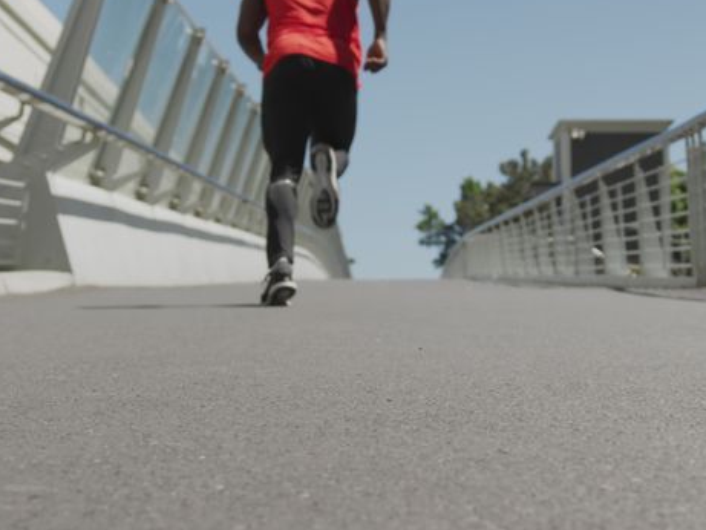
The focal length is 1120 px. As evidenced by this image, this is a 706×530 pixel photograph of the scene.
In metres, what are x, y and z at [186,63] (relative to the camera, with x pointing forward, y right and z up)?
(14.97, -2.22, 2.69)

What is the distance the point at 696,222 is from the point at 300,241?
19448 mm

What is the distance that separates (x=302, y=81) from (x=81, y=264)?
4536mm

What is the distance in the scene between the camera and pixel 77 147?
32.1ft

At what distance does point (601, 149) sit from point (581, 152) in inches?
99.3

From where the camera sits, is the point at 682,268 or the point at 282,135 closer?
the point at 282,135

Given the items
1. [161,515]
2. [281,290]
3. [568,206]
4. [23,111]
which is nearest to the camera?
[161,515]

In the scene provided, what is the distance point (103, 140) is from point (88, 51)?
3.99 ft

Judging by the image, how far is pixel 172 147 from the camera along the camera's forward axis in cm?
1481

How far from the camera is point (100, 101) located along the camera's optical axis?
1217 centimetres

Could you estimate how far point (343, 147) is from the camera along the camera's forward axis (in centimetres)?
627

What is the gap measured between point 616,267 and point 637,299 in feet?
17.1

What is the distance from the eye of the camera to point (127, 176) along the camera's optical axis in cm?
1207

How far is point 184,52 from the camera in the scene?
1498 cm

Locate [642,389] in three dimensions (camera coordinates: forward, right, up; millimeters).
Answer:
(2490, 647, -278)

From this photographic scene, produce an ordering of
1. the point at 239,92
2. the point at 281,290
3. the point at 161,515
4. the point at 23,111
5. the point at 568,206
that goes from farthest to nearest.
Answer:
the point at 239,92 > the point at 568,206 > the point at 23,111 > the point at 281,290 > the point at 161,515

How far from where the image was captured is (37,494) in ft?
5.05

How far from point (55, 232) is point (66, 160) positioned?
0.66m

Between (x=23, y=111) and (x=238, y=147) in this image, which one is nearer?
(x=23, y=111)

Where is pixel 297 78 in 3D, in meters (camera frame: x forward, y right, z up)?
(5.91, -0.29, 0.99)

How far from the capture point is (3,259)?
9.58 meters

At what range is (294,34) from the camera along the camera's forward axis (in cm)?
591

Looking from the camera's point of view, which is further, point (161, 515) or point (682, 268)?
point (682, 268)
